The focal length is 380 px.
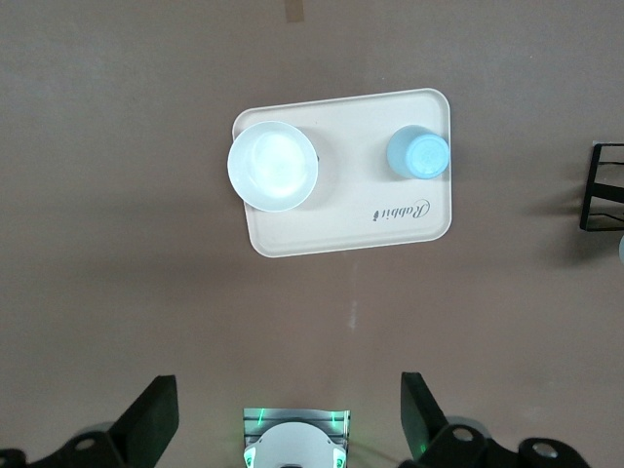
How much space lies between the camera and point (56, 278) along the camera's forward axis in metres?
0.606

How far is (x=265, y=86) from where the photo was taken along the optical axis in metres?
0.524

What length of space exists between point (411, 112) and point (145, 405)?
1.667 ft

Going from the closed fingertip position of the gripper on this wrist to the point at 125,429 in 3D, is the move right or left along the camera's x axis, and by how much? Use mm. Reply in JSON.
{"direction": "left", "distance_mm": 48}

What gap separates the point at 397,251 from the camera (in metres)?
0.592

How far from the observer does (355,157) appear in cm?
55.1

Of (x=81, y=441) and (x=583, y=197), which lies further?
(x=583, y=197)

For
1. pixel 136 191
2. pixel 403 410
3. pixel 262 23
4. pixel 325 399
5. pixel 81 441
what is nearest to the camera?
pixel 81 441

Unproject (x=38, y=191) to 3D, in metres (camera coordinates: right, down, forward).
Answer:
(-0.418, -0.071, 0.566)

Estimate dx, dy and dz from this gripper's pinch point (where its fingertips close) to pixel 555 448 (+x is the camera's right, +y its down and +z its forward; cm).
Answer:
(7.1, -1.0, -7.0)

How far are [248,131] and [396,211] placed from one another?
24.6 centimetres

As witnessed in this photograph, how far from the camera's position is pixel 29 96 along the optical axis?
52.8 cm

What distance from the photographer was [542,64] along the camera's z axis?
20.30 inches

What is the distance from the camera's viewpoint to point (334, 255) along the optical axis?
59.5 cm

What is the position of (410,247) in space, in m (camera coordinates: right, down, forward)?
(0.150, 0.014, 0.590)

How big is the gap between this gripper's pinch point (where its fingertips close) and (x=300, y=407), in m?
0.566

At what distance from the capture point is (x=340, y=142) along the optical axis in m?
0.545

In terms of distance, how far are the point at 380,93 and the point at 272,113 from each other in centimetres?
15.4

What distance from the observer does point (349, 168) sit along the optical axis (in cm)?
55.6

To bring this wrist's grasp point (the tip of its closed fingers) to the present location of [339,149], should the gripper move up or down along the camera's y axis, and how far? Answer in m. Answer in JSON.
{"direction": "up", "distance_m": 0.191}

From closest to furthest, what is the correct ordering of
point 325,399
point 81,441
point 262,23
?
point 81,441, point 262,23, point 325,399

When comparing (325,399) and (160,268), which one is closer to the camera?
(160,268)

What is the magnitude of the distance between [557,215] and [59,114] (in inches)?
29.59

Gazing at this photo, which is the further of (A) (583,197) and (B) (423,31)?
(A) (583,197)

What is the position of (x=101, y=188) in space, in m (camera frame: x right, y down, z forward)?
(-0.321, -0.075, 0.565)

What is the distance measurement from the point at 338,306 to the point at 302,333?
3.07 inches

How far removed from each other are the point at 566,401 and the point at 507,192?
41.0 cm
